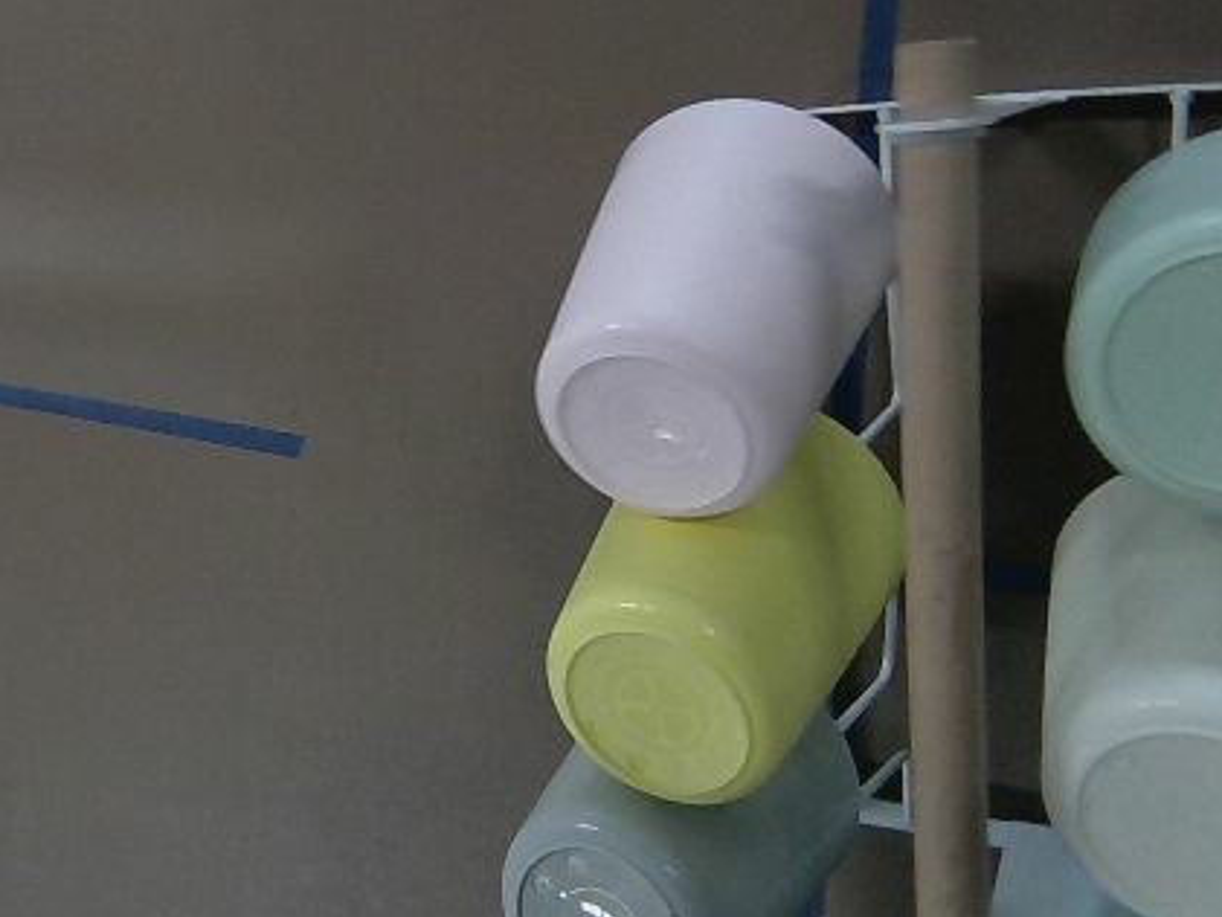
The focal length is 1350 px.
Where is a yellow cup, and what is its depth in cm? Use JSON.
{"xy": [706, 636], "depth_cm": 28.9}
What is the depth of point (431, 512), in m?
0.518
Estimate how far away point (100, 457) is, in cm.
59.6
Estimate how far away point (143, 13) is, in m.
0.508
